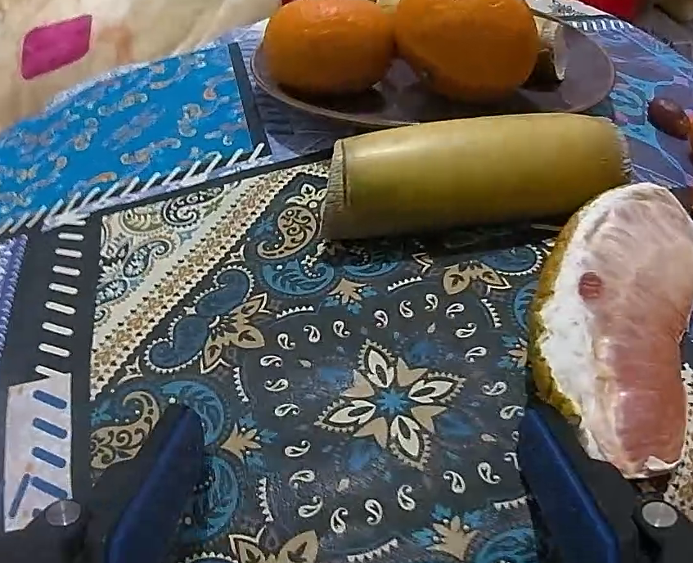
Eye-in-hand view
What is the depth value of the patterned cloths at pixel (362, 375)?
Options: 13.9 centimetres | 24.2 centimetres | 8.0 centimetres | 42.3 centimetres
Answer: 13.9 centimetres
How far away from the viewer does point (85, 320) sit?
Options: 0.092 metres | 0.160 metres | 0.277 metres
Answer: 0.160 metres
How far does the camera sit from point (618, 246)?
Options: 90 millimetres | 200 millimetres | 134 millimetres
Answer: 134 millimetres
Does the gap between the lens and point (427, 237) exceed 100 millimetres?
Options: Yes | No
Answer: Yes
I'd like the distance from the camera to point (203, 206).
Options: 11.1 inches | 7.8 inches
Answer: 7.8 inches
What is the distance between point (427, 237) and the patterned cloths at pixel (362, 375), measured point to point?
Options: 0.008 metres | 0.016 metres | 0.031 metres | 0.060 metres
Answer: 0.060 metres
